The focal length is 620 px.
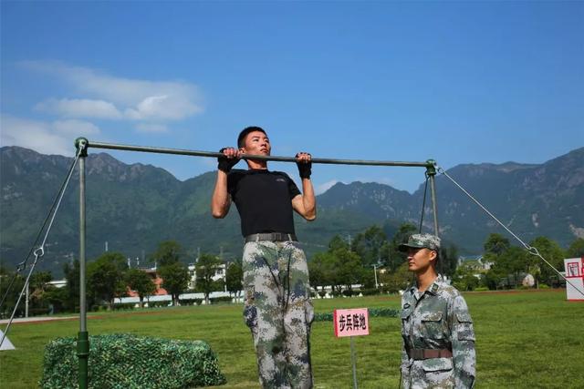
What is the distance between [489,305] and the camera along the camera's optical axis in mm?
36000

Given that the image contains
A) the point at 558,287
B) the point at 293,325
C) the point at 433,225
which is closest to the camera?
the point at 293,325

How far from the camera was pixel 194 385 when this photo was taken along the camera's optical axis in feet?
36.0

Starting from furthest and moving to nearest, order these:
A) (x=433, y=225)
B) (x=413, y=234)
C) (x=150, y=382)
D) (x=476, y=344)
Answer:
1. (x=476, y=344)
2. (x=150, y=382)
3. (x=433, y=225)
4. (x=413, y=234)

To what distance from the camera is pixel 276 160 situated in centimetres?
501

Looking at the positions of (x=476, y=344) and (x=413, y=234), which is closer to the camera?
(x=413, y=234)

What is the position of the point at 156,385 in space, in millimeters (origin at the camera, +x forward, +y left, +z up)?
(10570, 2292, -3242)

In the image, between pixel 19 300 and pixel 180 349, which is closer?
pixel 19 300

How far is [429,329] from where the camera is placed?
4.51 m

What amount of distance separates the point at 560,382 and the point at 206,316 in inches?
1338

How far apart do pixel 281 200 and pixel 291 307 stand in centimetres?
81

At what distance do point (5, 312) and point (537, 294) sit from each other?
61.8m

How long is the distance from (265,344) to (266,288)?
37cm

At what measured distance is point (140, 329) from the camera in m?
30.9

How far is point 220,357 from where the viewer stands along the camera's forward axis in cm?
1595

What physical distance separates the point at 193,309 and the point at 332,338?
46327mm

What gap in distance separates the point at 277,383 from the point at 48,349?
8.53 meters

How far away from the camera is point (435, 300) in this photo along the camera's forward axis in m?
4.58

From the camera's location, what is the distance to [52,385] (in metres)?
11.2

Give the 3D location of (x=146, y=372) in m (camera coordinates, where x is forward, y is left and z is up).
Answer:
(10.52, 2.45, -2.99)

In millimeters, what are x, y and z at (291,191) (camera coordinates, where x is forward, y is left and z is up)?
(4879, 4, 21)

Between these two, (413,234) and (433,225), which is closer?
(413,234)

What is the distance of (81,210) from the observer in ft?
15.4
